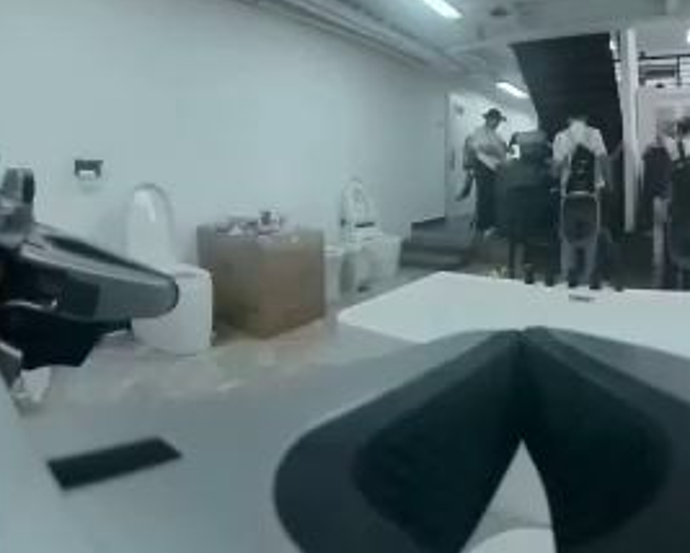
What's the camera's distance to point (326,91)? 12.4 feet
Estimate the extra distance from the camera to point (324,166) compared with point (205,316). 4.4 feet
In terms of distance to the camera, which is greater: point (187,257) or point (505,68)? point (505,68)
How far is point (277,251) from where the picture was taken? 8.9 feet
Give me the depth of point (257,195). 11.6 feet
Any idea how far point (257,195) is from point (277,251)? 3.3 feet
